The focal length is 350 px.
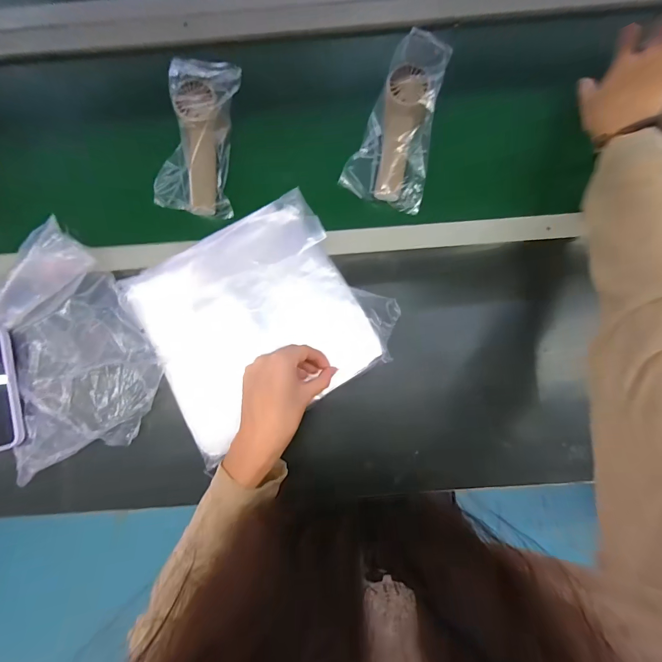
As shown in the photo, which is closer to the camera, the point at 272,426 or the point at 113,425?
the point at 272,426

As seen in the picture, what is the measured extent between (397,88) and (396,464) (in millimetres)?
479

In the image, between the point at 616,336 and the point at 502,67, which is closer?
the point at 616,336

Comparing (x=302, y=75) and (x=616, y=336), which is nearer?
(x=616, y=336)

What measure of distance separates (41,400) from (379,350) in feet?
1.411

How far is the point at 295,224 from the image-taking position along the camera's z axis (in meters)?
0.434

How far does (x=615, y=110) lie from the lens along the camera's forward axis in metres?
0.396

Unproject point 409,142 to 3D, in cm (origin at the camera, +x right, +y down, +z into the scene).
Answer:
(10.0, -23.8, 43.9)

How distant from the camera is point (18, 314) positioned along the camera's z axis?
439 millimetres

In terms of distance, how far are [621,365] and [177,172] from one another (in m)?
0.538

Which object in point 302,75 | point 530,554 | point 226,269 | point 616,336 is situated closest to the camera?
point 530,554

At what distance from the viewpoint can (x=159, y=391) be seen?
437 mm

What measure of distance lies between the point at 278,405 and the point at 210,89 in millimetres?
398

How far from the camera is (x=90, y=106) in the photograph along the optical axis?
56.4 cm

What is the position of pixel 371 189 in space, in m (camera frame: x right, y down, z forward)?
(0.053, -0.185, 0.454)

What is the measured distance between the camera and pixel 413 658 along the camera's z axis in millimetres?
208

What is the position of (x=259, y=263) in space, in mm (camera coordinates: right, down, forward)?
(-85, -80, 413)

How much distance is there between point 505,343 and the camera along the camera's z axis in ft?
1.559

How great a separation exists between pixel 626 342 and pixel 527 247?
20.0 centimetres

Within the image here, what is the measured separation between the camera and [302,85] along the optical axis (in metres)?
0.496

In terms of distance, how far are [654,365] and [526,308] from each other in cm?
21.4

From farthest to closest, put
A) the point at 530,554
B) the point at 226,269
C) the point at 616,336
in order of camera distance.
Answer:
the point at 226,269, the point at 616,336, the point at 530,554

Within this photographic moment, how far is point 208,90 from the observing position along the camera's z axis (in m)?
0.431
